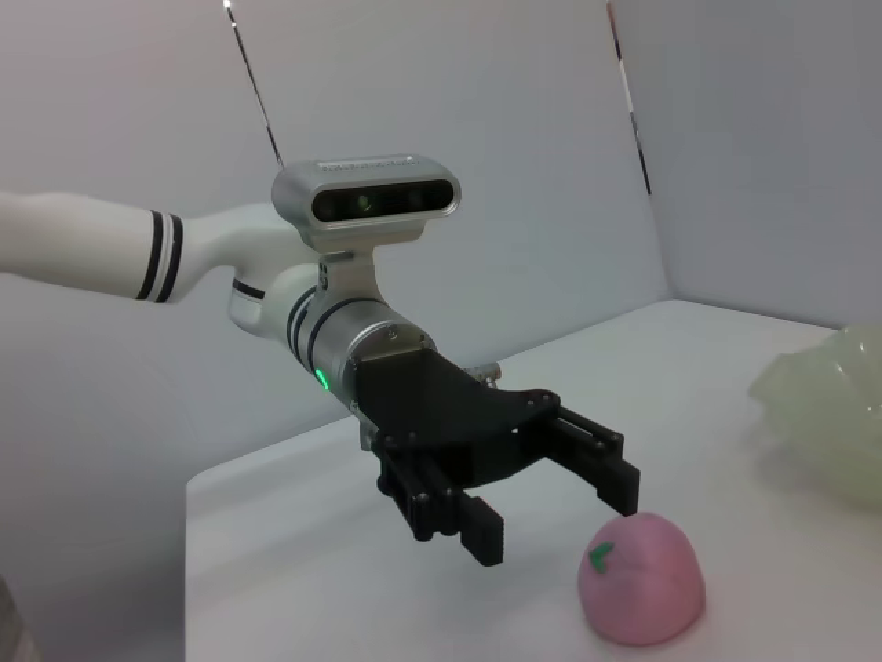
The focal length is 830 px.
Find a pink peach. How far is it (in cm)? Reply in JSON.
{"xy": [641, 577], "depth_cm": 42.2}
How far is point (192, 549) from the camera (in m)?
0.694
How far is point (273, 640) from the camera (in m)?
0.521
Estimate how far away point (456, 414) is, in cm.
39.4
